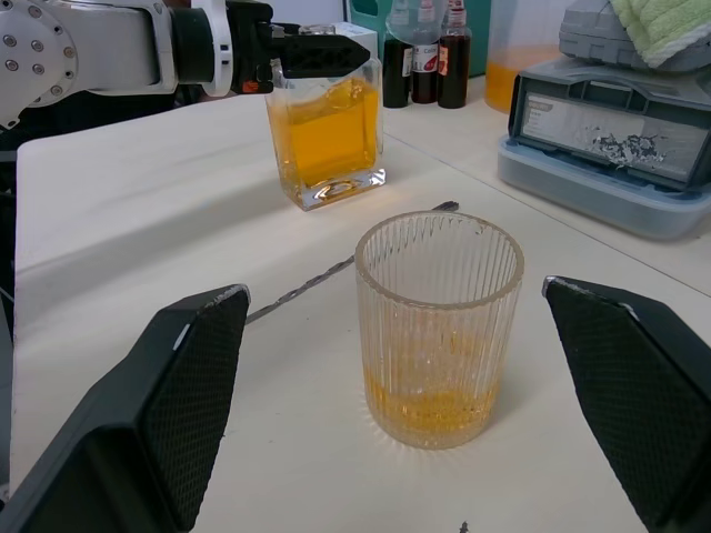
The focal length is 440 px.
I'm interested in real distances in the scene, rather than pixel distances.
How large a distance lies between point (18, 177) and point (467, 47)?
54.4cm

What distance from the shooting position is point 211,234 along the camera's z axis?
36.6 centimetres

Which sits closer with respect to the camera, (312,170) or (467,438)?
(467,438)

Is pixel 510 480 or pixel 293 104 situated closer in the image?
pixel 510 480

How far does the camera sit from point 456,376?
0.178m

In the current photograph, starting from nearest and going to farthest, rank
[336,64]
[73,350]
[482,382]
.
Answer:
[482,382]
[73,350]
[336,64]

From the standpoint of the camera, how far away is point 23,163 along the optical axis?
1.628ft

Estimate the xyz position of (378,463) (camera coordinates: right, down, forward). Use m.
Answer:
(0.010, 0.096, 0.206)

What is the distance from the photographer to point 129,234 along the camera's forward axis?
14.58 inches

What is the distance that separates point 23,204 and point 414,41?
47.8 cm

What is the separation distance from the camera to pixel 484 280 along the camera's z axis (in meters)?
0.203

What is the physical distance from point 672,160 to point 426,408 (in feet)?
0.913

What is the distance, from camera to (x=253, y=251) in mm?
345

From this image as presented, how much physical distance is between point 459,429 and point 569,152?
0.925 ft

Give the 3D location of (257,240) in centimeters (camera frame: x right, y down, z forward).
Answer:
(-8.1, -1.8, 35.6)

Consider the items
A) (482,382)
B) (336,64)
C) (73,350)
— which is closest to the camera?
(482,382)

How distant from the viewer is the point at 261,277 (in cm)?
31.8

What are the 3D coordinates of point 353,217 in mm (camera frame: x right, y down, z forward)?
(-2, -39, 380)

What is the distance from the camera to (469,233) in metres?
0.205

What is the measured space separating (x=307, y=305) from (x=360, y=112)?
0.580 ft

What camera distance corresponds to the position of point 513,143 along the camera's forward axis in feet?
1.334

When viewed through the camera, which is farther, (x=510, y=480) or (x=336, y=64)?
(x=336, y=64)

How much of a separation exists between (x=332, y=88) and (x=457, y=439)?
0.268 metres
